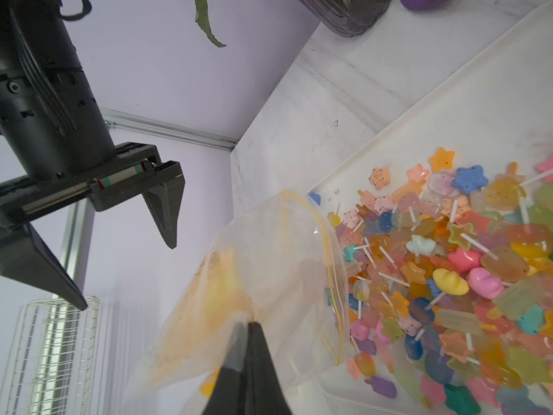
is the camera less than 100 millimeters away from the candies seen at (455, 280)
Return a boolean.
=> False
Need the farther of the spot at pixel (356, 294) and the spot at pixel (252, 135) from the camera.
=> The spot at pixel (252, 135).
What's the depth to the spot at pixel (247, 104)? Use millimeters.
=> 660 millimeters.
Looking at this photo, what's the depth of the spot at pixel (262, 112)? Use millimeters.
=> 582 millimeters.
